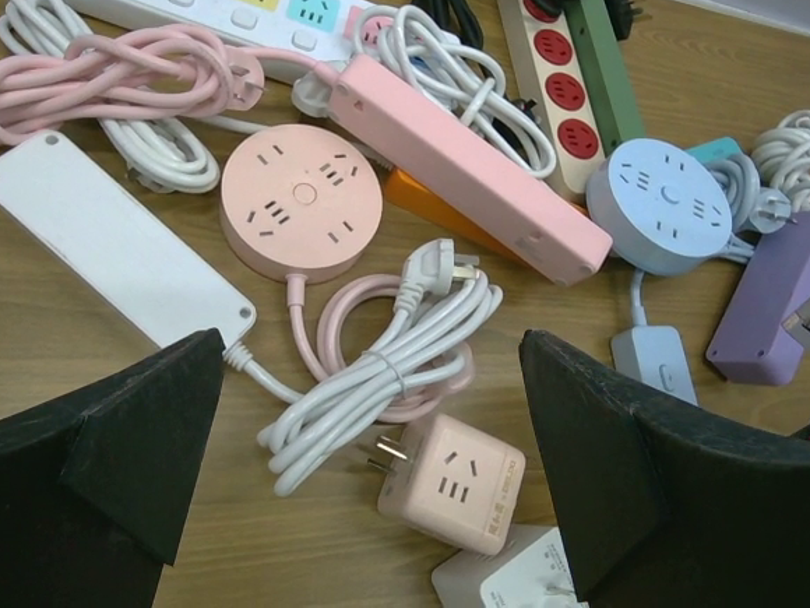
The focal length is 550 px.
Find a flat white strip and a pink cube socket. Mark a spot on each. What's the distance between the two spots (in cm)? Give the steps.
Flat white strip: at (111, 252), depth ≈ 28.7 cm
Pink cube socket: at (453, 482), depth ≈ 27.7 cm
Offset across the image ≈ 21.4 cm
Depth offset = 28.7 - 27.7 = 1.0 cm
Straight-line distance = √(offset across the image² + depth offset²) = √(21.4² + 1.0²) = 21.4 cm
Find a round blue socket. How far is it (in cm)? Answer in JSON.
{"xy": [662, 203], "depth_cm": 37.6}
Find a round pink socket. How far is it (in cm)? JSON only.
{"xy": [305, 203], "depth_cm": 33.5}
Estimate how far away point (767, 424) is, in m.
0.428
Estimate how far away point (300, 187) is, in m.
0.338
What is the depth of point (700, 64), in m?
0.563
